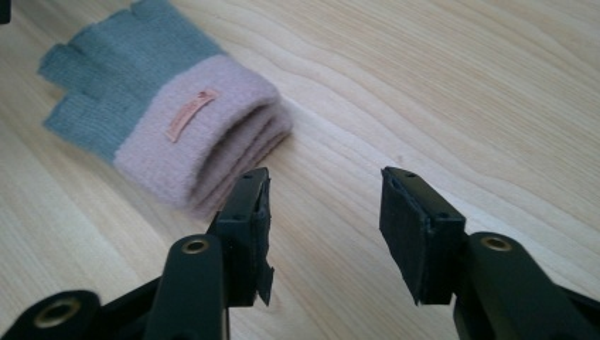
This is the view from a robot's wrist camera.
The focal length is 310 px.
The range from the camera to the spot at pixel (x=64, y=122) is 179 mm.
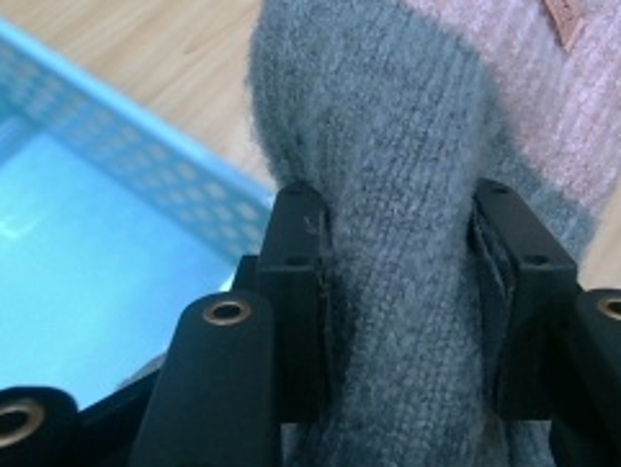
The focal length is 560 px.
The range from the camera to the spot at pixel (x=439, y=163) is 90 mm.
